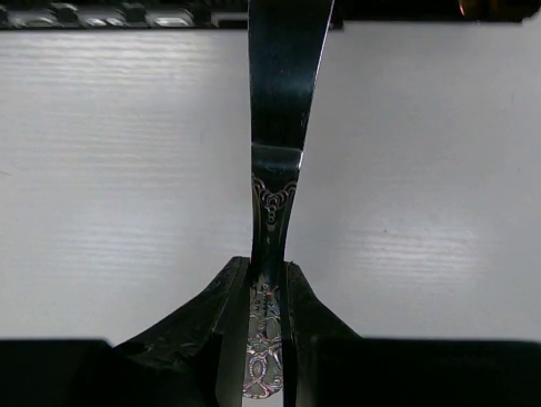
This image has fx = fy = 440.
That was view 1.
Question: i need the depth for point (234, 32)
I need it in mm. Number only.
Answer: 234

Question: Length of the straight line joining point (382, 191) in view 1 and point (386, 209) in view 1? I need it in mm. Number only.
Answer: 12

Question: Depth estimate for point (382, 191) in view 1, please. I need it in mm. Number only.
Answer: 272

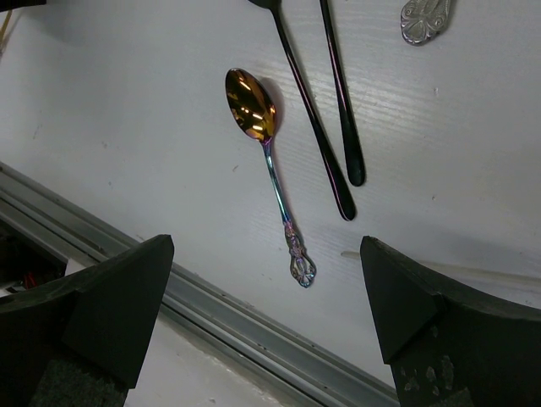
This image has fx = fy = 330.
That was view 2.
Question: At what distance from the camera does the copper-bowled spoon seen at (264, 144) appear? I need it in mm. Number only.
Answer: 244

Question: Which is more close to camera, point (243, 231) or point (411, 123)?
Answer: point (411, 123)

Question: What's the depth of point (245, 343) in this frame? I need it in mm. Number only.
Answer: 307

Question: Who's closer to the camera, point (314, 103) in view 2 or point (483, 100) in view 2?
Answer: point (483, 100) in view 2

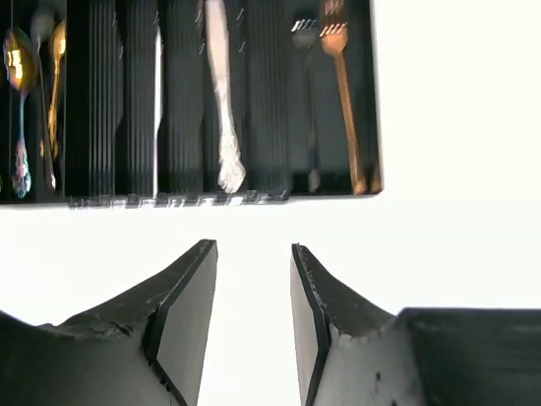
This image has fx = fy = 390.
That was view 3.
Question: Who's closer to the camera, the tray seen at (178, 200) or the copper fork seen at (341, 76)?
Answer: tray

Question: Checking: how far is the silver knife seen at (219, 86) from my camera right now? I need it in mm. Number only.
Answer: 404

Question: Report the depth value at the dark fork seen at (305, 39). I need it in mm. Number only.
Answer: 409

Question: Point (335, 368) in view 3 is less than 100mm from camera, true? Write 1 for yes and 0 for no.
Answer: 1

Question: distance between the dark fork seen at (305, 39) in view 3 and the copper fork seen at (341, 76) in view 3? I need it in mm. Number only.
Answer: 54

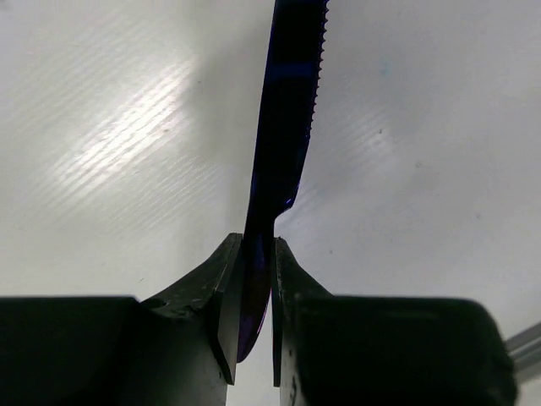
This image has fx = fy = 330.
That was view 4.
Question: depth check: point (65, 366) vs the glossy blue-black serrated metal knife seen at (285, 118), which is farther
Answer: glossy blue-black serrated metal knife seen at (285, 118)

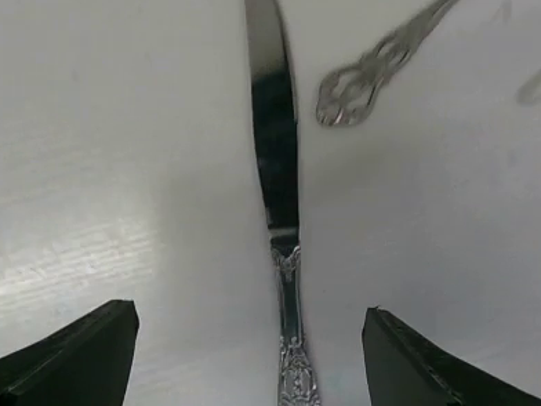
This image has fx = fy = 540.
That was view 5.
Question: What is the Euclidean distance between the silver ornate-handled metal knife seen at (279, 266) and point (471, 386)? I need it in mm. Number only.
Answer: 175

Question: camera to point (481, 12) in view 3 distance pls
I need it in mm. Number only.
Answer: 417

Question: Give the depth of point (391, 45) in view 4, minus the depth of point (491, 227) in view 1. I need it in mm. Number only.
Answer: -121

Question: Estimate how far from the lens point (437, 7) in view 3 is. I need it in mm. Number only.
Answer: 418

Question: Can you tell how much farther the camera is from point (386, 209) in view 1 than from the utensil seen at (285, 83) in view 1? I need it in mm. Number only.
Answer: 164

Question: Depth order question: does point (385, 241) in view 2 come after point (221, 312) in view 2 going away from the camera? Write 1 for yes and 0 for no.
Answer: 0

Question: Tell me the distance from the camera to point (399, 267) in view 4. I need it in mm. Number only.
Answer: 229

